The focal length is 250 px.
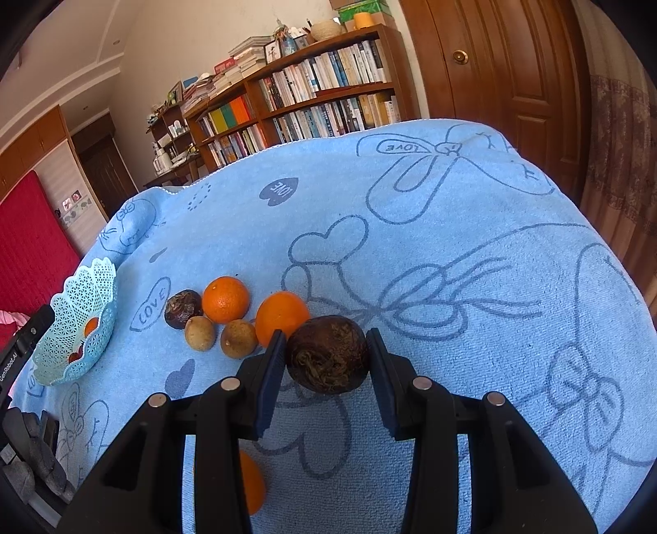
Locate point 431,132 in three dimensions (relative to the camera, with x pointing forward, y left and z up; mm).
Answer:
(341, -171, 225)

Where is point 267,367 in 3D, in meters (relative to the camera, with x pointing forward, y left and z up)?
(0.089, 0.022, -0.036)

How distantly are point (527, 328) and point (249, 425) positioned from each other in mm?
156

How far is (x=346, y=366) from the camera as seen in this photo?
0.329ft

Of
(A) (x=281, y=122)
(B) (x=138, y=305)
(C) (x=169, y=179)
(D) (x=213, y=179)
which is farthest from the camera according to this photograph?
(C) (x=169, y=179)

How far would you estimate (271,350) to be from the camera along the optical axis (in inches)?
3.94

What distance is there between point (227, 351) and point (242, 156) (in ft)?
5.831

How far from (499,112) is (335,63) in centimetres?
77.2

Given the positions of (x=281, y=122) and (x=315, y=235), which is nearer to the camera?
(x=315, y=235)

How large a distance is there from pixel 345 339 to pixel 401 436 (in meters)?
0.049

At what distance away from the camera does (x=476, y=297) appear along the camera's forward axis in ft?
0.476

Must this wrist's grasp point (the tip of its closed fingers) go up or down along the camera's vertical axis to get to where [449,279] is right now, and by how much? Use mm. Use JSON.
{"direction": "up", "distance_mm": 31}

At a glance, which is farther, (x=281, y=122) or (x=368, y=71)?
(x=281, y=122)

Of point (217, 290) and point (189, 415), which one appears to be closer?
point (189, 415)

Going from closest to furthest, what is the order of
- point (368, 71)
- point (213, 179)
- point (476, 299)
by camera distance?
point (476, 299), point (213, 179), point (368, 71)

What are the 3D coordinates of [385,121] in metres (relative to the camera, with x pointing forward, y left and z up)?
(0.951, -0.258, 0.653)

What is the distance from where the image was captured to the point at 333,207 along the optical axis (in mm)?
268

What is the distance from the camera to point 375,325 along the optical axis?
0.510ft

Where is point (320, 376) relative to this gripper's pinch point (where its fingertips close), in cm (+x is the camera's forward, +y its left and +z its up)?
(-2.8, 0.4, -0.9)

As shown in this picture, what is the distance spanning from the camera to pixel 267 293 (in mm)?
206

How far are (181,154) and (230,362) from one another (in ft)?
7.605

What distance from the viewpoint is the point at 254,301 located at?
0.668 feet

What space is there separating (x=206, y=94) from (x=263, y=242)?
171.0 cm

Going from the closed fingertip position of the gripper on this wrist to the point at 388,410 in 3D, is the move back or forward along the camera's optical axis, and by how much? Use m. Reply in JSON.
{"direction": "back", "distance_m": 0.059}

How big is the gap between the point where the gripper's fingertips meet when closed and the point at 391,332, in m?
0.043

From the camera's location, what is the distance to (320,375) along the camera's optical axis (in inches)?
3.99

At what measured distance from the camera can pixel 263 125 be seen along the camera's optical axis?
126.3 centimetres
